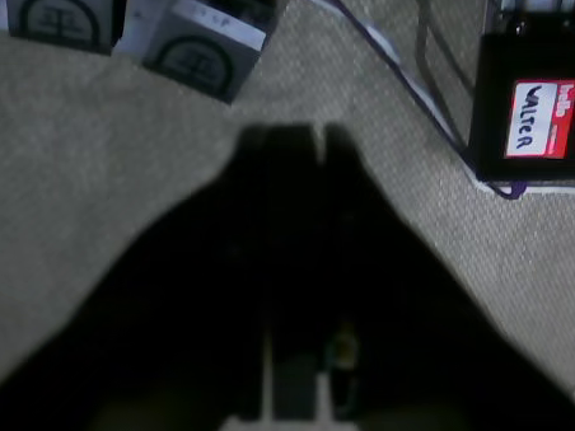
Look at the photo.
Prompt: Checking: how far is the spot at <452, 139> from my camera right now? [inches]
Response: about 26.0 in

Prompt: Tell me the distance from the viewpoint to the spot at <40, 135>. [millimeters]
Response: about 646 mm

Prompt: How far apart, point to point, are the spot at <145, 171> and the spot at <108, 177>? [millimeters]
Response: about 38 mm

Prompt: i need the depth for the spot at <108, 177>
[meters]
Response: about 0.671 m

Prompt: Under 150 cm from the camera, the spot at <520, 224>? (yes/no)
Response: yes

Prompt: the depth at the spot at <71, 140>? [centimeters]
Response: about 64.6 cm

